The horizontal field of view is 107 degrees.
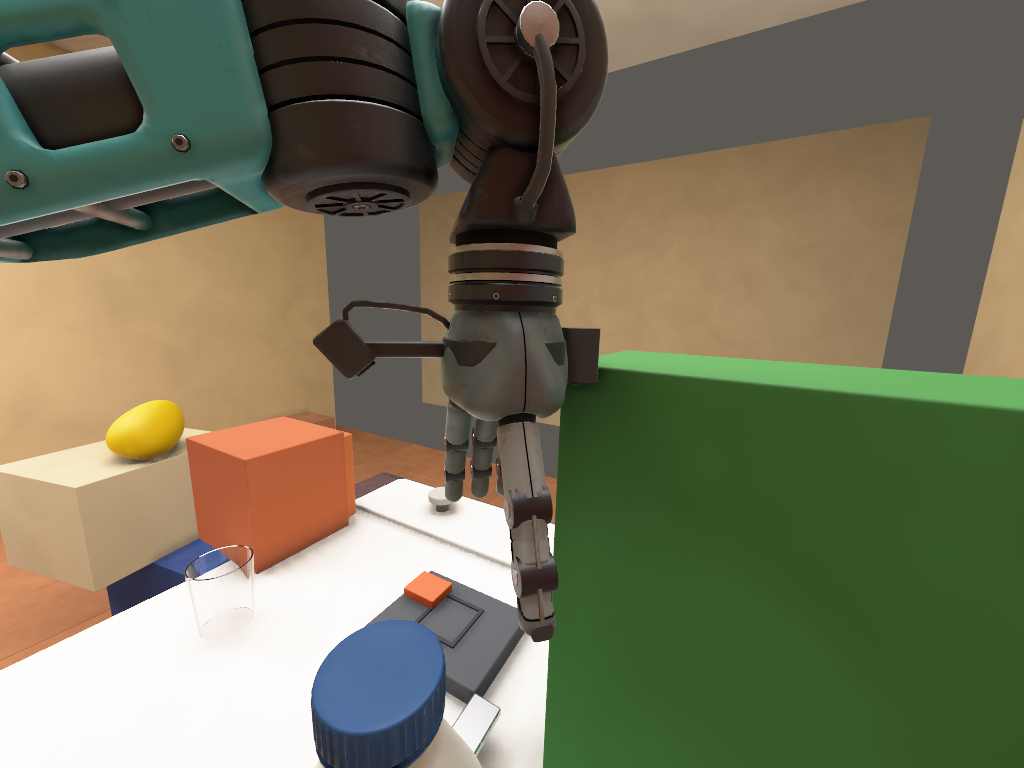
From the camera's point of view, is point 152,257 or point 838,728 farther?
point 152,257

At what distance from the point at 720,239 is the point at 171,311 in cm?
442.8

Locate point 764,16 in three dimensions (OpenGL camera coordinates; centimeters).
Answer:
(122.1, 177.7, -184.5)

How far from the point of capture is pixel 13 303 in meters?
2.15

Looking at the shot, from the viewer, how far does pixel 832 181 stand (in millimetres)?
2973

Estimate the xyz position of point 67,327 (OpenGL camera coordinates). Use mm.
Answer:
(-2724, 346, -2339)

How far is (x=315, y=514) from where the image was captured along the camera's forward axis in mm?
639

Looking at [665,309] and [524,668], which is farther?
[665,309]

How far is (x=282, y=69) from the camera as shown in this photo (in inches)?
5.27

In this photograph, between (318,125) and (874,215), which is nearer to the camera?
(318,125)

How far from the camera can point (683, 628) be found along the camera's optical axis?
21.9 cm

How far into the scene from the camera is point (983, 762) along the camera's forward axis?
0.517ft

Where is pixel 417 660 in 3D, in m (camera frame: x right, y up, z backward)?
(-0.035, -0.104, -0.143)

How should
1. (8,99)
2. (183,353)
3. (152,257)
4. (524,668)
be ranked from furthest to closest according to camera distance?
(183,353), (152,257), (524,668), (8,99)

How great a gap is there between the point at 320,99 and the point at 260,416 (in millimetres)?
3923

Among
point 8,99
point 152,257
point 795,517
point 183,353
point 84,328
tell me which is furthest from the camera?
point 183,353

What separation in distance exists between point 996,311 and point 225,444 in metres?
2.68

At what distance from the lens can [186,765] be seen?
0.33 meters

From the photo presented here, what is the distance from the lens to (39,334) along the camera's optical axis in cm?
224.6

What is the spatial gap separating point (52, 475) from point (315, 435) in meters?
1.11

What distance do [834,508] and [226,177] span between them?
0.948 feet

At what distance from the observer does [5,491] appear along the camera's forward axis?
44.34 inches

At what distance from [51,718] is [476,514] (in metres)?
0.53
